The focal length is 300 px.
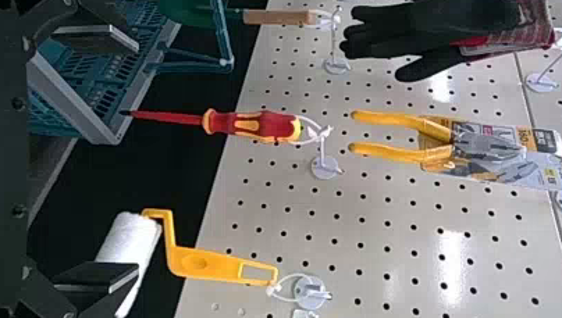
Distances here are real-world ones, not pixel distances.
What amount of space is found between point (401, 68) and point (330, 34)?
180 mm

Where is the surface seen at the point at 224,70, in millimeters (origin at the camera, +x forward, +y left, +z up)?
(413, 77, 122)

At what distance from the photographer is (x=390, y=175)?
0.373 m

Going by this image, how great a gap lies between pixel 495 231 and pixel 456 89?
203 mm

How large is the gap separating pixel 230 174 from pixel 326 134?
145 millimetres

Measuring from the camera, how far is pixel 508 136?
0.299m

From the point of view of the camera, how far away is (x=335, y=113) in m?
0.420

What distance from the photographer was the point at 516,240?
0.328 meters

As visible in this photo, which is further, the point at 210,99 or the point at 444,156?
the point at 210,99

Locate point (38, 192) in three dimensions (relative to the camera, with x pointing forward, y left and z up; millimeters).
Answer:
(432, 349, -48)

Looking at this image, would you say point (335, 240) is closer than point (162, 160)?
Yes

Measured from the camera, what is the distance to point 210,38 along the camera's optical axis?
544 millimetres

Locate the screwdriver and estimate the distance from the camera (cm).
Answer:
[249,125], 30.4 cm

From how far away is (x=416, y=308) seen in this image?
0.305 m

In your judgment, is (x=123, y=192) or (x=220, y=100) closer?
(x=123, y=192)

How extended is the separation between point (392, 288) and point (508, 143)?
0.183 m

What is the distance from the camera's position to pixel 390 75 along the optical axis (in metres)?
0.446

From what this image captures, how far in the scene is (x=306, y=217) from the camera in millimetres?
355
